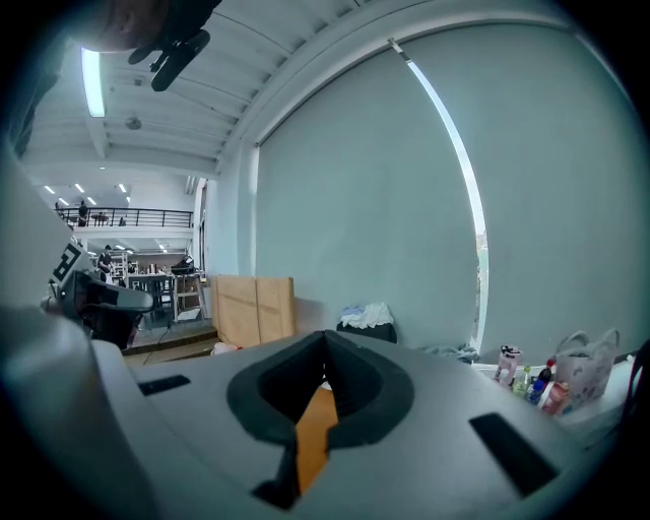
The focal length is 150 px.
Q: Tell me the distance from the viewpoint to the point at (416, 142). I need it in centimeters. Just the number.
A: 58.3
Q: ok so the point at (246, 234) and the point at (389, 245), which one is further away from the camera in this shot
A: point at (246, 234)
Q: I need to know: is the point at (252, 210) over 400 centimetres from the camera?
A: no
Q: How far away does the point at (420, 131) sit from the point where this was shot in centimeters? Just the number.
A: 55.7
Q: Based on this photo, what's the distance between the point at (194, 278) and the point at (389, 245) in centimeters? Just the number.
A: 286.5
